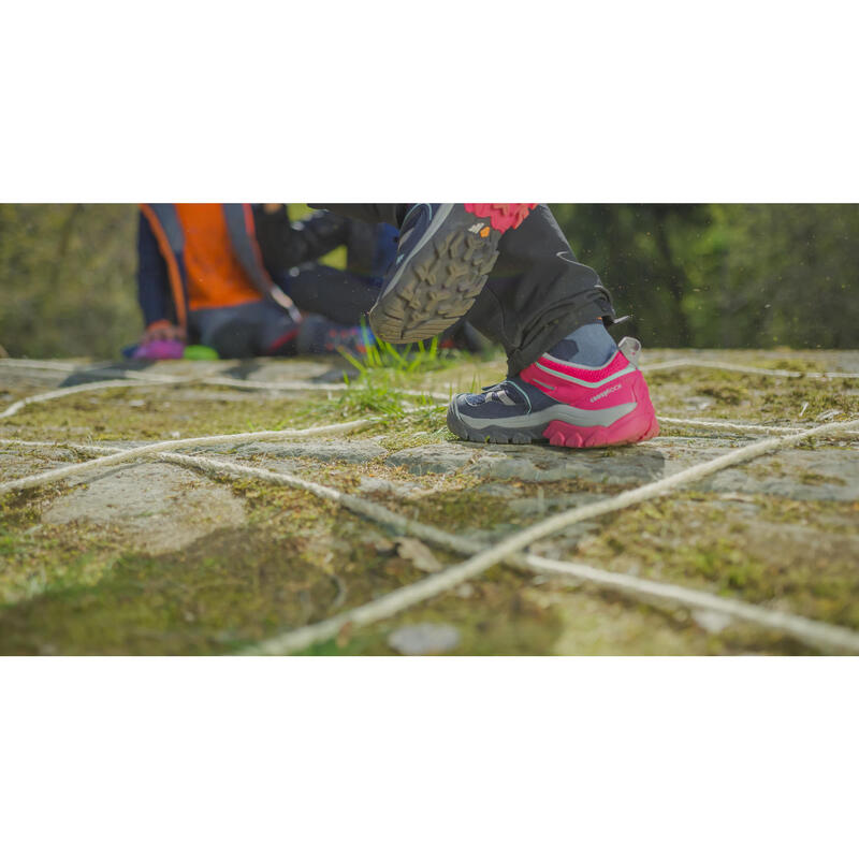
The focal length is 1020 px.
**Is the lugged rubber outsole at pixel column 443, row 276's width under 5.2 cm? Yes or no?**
No.

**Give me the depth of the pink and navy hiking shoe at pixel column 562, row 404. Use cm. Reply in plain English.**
Close to 106.6 cm.

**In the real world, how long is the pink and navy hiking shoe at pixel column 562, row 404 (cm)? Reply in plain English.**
It measures roughly 20.9 cm.

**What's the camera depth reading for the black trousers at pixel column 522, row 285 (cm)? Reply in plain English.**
Estimated at 107.5 cm.

